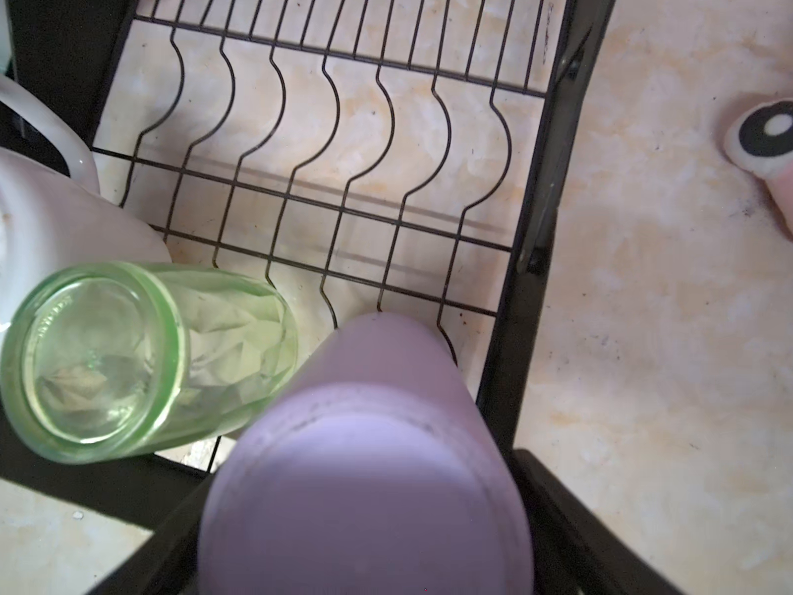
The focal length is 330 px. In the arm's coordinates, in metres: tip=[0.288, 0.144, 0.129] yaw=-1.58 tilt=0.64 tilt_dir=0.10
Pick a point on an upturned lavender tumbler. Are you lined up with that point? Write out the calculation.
Upturned lavender tumbler: pixel (370, 464)
Where the gripper would land if lowered vertically: (389, 419)
Offset right in the picture ~ 0.002 m
Offset up in the picture ~ 0.015 m, after correcting for the viewing angle (in raw pixels, the point is below the landing spot)
Picture right, in the arm's axes = (cos(yaw), sin(yaw)) = (cos(-1.58), sin(-1.58)) = (-0.009, -1.000)
Picture up, in the arm's axes = (-sin(yaw), cos(yaw)) = (1.000, -0.009)
Move = offset right * picture right + offset up * picture up = 0.002 * (-0.009, -1.000) + 0.015 * (1.000, -0.009) = (0.015, -0.002) m
Goal = tip + move = (0.288, 0.144) + (0.015, -0.002) = (0.303, 0.142) m
Distance to move = sqrt(0.015**2 + (-0.002)**2) = 0.015 m
Lined up (within 0.02 m)? 0.015 < 0.02, so yes
